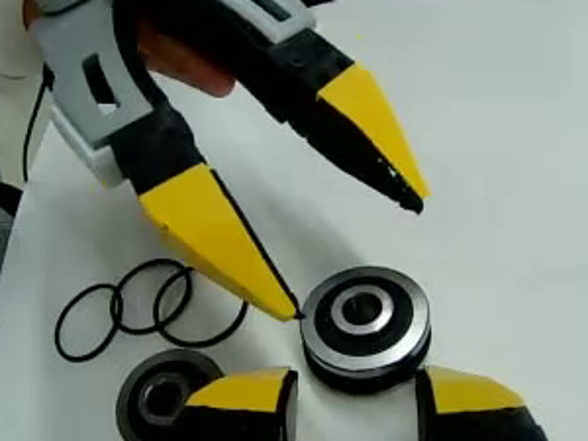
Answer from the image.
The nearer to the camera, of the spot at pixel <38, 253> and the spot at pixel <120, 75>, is the spot at pixel <120, 75>.
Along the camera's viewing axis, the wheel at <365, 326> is 12.0 cm out.
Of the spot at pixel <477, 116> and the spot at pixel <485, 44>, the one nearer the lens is the spot at pixel <477, 116>.
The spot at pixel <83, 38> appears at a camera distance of 11.6 cm.
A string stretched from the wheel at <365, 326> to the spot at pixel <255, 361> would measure 4.6 cm.
